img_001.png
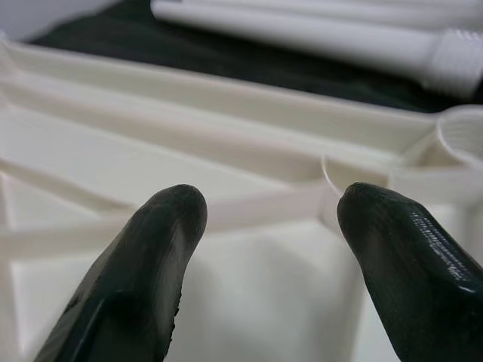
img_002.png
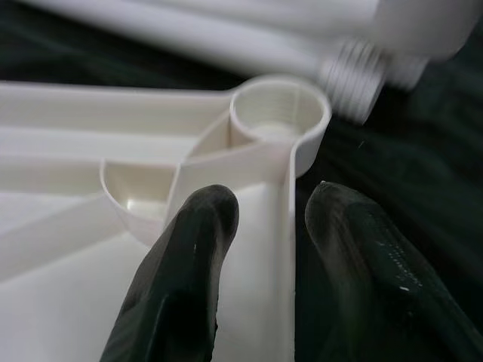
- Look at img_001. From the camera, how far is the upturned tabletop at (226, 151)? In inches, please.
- 8.0 inches
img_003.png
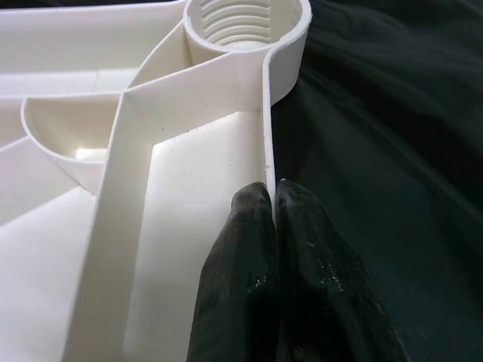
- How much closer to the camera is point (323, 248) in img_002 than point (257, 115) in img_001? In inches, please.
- 5.1 inches
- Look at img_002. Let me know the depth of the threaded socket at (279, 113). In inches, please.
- 6.8 inches
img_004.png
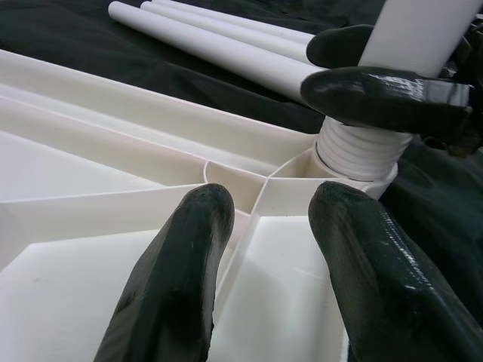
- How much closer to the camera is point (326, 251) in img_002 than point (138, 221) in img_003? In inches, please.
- 2.5 inches
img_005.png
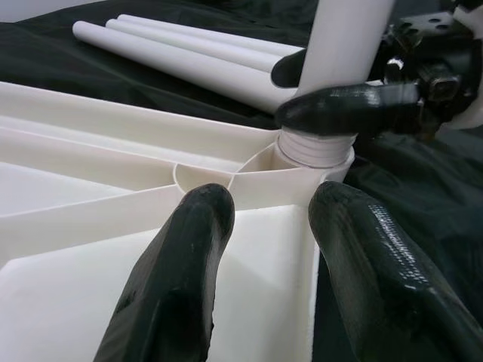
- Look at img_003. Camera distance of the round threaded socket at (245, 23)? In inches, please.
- 7.3 inches
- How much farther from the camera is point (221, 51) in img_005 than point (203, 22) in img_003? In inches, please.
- 6.4 inches
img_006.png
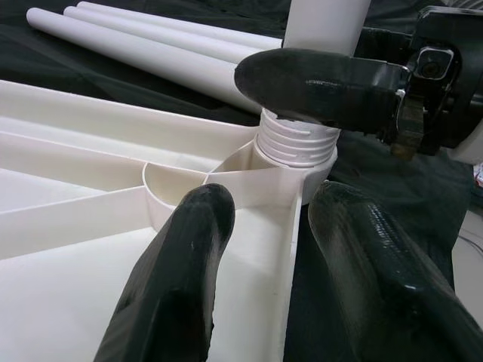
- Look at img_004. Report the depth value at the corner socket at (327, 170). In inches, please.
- 7.5 inches
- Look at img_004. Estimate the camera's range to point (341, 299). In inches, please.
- 3.0 inches
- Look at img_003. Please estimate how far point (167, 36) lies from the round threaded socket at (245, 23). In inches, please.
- 1.9 inches
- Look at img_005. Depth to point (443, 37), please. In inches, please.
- 6.1 inches
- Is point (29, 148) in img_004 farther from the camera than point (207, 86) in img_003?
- yep
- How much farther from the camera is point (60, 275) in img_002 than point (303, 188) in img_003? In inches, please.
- 1.9 inches
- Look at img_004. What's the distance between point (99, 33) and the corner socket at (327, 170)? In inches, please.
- 13.2 inches
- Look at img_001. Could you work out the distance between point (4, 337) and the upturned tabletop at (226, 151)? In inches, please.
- 5.8 inches
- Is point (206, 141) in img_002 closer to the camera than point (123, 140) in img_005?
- yep
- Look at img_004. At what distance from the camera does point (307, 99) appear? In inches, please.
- 6.1 inches
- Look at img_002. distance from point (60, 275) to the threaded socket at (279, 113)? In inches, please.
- 5.3 inches
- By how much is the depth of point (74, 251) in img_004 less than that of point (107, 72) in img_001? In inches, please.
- 4.1 inches
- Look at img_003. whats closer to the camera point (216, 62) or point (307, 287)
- point (307, 287)
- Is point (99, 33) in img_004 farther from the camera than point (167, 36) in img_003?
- yep
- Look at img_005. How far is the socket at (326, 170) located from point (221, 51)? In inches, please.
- 8.4 inches
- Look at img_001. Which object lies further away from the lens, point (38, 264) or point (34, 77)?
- point (34, 77)
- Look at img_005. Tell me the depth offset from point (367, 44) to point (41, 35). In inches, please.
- 9.9 inches
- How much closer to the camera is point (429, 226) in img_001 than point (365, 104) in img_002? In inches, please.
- 4.6 inches
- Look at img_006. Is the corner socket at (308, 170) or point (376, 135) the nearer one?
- point (376, 135)
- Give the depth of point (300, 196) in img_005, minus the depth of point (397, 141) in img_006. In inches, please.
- 3.2 inches
